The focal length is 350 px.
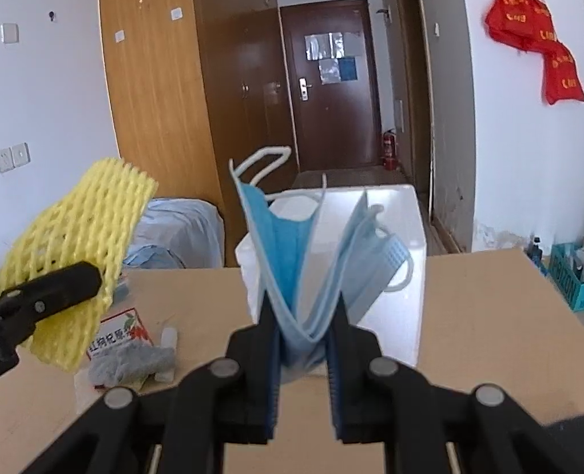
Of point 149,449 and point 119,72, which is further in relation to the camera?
point 119,72

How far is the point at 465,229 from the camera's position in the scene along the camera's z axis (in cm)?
166.7

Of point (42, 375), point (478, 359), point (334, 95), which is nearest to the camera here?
point (478, 359)

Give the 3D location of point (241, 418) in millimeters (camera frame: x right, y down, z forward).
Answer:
(-12, 41, 71)

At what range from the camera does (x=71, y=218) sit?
0.151m

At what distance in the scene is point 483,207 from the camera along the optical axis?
1503mm

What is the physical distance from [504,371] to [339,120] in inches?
152.99

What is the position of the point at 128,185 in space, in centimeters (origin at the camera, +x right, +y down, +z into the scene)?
(-8.5, -2.6, 16.8)

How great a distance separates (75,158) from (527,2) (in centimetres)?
216.6

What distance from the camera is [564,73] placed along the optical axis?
1077 mm

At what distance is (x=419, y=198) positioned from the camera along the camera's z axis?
2.861m

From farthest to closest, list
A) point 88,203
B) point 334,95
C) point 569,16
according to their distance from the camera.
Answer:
1. point 334,95
2. point 569,16
3. point 88,203

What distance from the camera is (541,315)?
0.373 m

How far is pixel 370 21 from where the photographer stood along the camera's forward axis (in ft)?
10.958

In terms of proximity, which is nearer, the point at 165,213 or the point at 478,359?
the point at 478,359

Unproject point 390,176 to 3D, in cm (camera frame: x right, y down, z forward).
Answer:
(102.3, -62.0, 351.4)

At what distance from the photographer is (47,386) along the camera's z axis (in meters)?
0.367

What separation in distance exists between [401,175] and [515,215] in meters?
2.122

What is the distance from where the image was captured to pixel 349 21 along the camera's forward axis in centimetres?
338.2

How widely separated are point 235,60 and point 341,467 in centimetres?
224.7

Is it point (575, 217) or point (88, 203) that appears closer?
point (88, 203)

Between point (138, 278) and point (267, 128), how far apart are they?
2.407 meters

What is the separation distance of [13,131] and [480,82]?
1.980 metres
